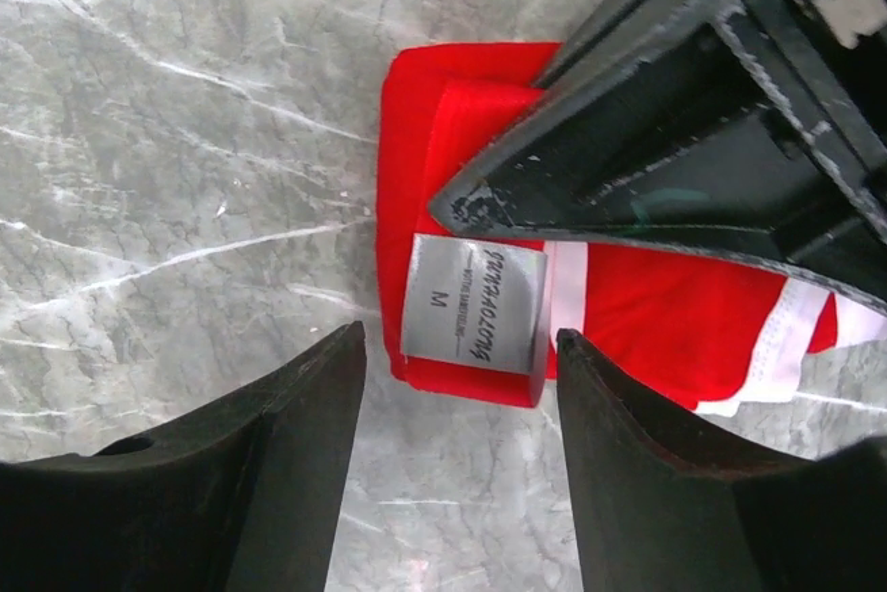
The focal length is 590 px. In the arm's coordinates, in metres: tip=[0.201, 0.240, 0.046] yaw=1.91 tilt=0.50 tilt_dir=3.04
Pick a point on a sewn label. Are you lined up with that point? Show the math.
Sewn label: pixel (474, 290)
Where the gripper would land: (456, 337)
Gap right in the picture ≈ 0.006 m
Gap up in the picture ≈ 0.011 m
Picture right, in the arm's axes = (cos(yaw), sin(yaw)) = (cos(1.91), sin(1.91)) = (-0.333, 0.943)
Picture up, in the arm's axes = (-sin(yaw), cos(yaw)) = (-0.943, -0.333)
Move = gap right · picture right + gap up · picture up = 0.006 · (-0.333, 0.943) + 0.011 · (-0.943, -0.333) = (-0.012, 0.002) m
Goal = tip + move = (0.201, 0.240) + (-0.012, 0.002) = (0.189, 0.242) m
Distance to move = √((-0.012)² + 0.002²) = 0.012 m
Lined up (within 0.02 m)? 0.012 < 0.02, so yes
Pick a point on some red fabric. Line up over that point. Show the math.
Red fabric: pixel (677, 310)
Where the gripper would land: (456, 337)
Gap right in the picture ≈ 0.072 m
Gap up in the picture ≈ -0.009 m (measured parallel to the ground, though from here the point appears above the landing spot)
Picture right, in the arm's axes = (cos(yaw), sin(yaw)) = (cos(1.91), sin(1.91)) = (-0.333, 0.943)
Picture up, in the arm's axes = (-sin(yaw), cos(yaw)) = (-0.943, -0.333)
Move = gap right · picture right + gap up · picture up = 0.072 · (-0.333, 0.943) + (-0.009) · (-0.943, -0.333) = (-0.015, 0.071) m
Goal = tip + move = (0.201, 0.240) + (-0.015, 0.071) = (0.186, 0.311) m
Distance to move = √((-0.015)² + 0.071²) = 0.073 m
Lined up already (within 0.02 m)? 0.073 ≥ 0.02, so no
